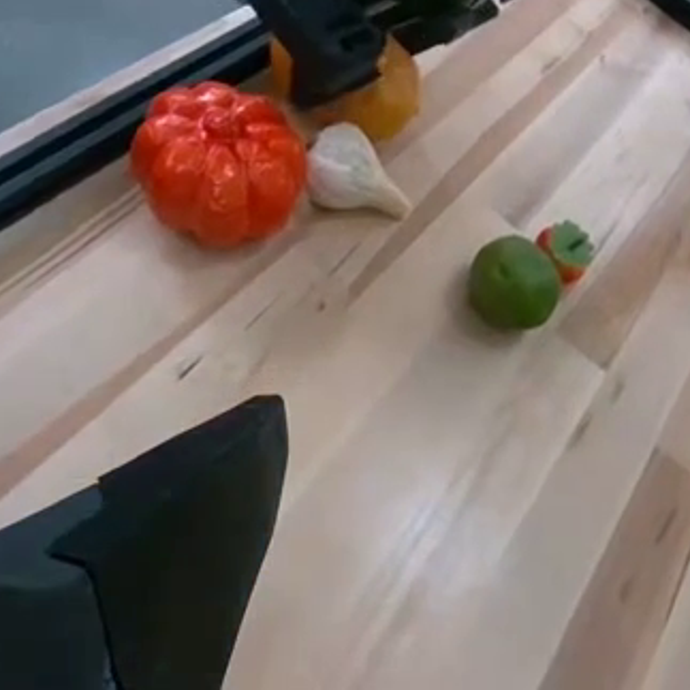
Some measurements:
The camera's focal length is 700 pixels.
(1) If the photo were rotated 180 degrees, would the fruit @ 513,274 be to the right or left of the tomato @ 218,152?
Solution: Left
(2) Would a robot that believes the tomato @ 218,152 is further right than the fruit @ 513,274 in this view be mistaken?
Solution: Yes
